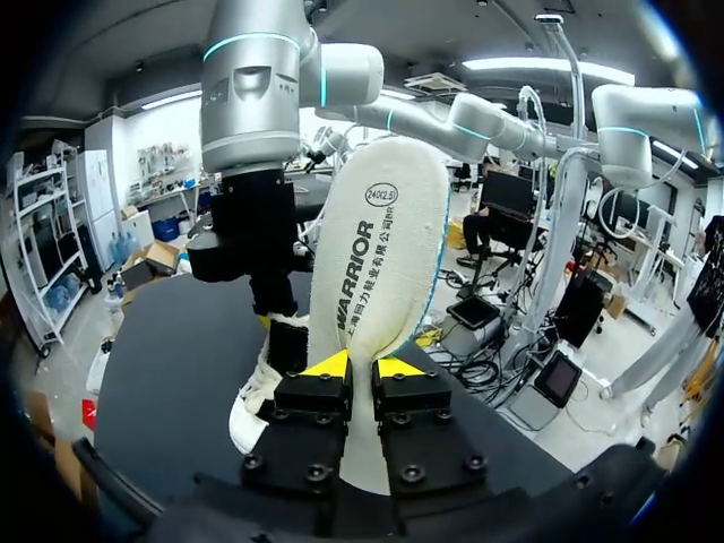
In this image, the depth of the spot at pixel column 475, row 382 is roughly 965 mm.
The image puts the spot at pixel column 183, row 255 at a depth of 1117 mm.
The camera sees the spot at pixel column 250, row 236 at a depth of 186 mm.
Comparing how far the spot at pixel column 494, row 290 and the spot at pixel column 450, row 236 are from the camera, the farther is the spot at pixel column 450, row 236.
The image puts the spot at pixel column 420, row 286 at a depth of 99 mm.
The straight-line distance between the spot at pixel column 183, row 255 and the spot at pixel column 475, row 382 is 1725 mm.
From where the picture was taken, the spot at pixel column 210, row 402 is about 276 mm away.
